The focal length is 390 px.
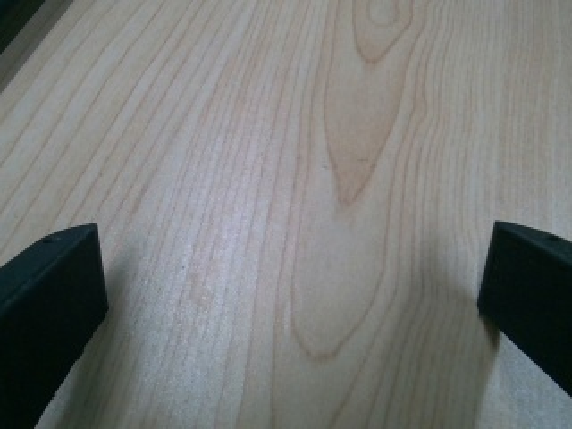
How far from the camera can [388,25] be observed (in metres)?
0.177

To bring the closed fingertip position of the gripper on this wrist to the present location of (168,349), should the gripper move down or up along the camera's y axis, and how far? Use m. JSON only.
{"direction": "down", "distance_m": 0.031}

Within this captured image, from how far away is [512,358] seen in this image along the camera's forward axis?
0.116 meters

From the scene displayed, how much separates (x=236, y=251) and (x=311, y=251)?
0.024m

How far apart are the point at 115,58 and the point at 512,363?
17.7 cm

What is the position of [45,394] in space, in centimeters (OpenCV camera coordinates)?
(-4.4, 3.3, 6.7)

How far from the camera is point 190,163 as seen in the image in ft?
0.446

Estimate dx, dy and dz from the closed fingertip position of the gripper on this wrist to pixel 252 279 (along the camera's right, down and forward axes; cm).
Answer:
(-0.9, 1.3, 0.5)

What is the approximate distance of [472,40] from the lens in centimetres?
17.8

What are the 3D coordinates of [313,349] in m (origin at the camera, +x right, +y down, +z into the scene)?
(0.008, 0.039, 0.112)

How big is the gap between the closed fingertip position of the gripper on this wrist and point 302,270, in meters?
0.014

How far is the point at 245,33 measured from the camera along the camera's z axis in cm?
16.8

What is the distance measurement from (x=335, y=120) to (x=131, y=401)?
116mm

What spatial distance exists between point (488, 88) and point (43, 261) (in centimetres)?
17.1

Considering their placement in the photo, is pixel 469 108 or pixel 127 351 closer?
pixel 127 351

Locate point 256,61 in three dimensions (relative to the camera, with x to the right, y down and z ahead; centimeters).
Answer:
(-1.3, -6.4, 16.1)

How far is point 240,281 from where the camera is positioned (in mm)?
119

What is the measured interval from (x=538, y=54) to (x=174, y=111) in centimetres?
15.8

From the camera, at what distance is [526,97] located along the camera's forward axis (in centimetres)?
16.5

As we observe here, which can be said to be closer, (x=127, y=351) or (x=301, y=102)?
(x=127, y=351)

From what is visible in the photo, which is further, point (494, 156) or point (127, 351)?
point (494, 156)

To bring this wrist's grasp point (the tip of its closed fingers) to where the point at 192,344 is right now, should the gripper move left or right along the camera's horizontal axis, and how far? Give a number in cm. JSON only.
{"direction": "left", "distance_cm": 2.6}

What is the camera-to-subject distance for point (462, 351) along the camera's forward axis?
116mm

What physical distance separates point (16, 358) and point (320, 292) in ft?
0.268

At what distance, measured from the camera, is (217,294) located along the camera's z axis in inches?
4.57
